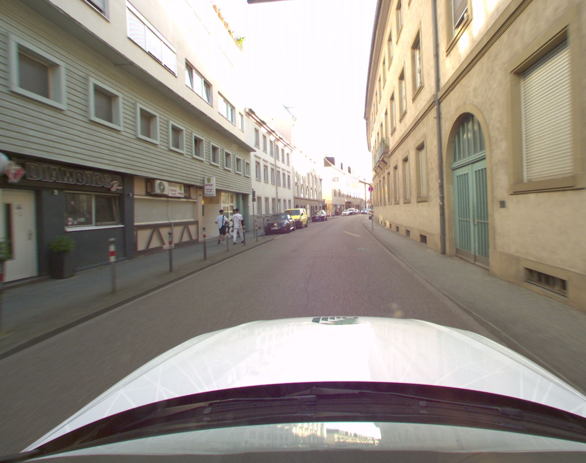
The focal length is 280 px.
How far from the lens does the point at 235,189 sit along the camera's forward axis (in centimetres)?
1977

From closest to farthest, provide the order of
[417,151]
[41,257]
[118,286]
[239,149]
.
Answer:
[118,286], [41,257], [417,151], [239,149]

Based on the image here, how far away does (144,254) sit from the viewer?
11487 mm

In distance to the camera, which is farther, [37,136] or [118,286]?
[37,136]

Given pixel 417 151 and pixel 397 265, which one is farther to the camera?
pixel 417 151

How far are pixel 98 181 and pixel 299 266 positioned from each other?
21.5 ft

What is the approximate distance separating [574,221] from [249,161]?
21.4m

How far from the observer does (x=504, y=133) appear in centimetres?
489

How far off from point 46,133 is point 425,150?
10834 mm

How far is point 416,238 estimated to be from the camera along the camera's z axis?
11.6 meters

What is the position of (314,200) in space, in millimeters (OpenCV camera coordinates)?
(4197, -5552, 51319)

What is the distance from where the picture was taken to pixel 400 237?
42.8 feet

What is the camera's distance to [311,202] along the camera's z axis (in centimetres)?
4897

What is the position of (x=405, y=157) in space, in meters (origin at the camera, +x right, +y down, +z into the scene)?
(5.58, -3.59, 13.19)

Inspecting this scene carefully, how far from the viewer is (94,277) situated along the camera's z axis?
809 cm

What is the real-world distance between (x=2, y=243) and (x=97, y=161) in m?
3.24

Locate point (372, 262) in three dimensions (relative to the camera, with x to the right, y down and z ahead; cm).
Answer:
(234, 87, 809)

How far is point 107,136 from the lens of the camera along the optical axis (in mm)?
9311

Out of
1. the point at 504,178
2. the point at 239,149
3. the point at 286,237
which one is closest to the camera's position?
the point at 504,178

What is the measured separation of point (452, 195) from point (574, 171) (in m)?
4.64

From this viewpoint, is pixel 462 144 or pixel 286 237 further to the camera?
pixel 286 237

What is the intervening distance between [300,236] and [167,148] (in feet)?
26.8

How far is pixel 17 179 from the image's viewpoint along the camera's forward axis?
23.4 feet
